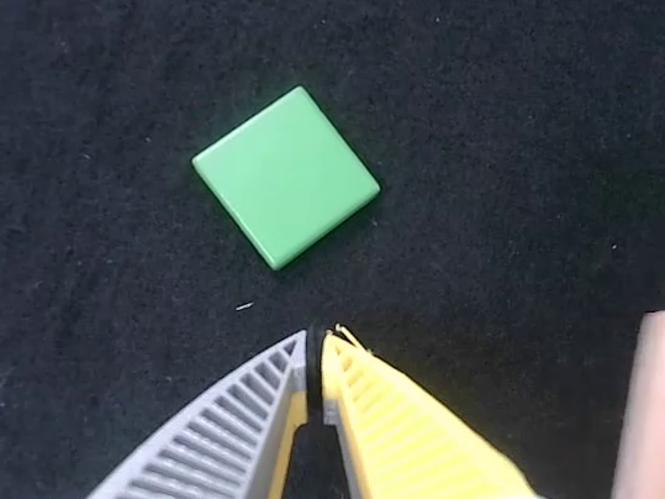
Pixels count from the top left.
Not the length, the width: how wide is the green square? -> 3.5 centimetres
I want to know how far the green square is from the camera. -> 14.4 centimetres
